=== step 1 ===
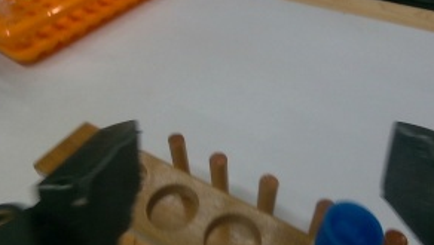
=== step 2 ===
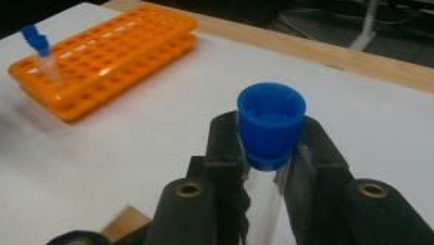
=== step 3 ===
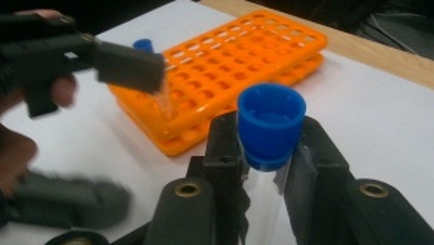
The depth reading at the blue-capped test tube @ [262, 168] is 85 millimetres.
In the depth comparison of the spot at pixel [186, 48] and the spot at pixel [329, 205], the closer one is the spot at pixel [329, 205].
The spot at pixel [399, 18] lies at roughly 1739 millimetres from the camera.
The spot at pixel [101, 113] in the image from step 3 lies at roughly 397 millimetres from the camera.
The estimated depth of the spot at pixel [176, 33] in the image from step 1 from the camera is 400 millimetres.
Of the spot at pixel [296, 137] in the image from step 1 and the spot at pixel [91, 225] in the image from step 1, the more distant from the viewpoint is the spot at pixel [296, 137] in the image from step 1.
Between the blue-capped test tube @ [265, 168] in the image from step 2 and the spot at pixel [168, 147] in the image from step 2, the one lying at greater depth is the spot at pixel [168, 147] in the image from step 2.
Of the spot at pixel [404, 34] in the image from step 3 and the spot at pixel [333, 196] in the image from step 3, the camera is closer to the spot at pixel [333, 196] in the image from step 3.
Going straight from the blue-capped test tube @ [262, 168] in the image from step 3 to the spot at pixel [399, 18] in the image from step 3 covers 2018 millimetres.
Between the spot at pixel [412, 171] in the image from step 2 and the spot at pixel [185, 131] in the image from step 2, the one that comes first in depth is the spot at pixel [412, 171] in the image from step 2.
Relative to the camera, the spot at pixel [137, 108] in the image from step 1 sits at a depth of 312 millimetres.
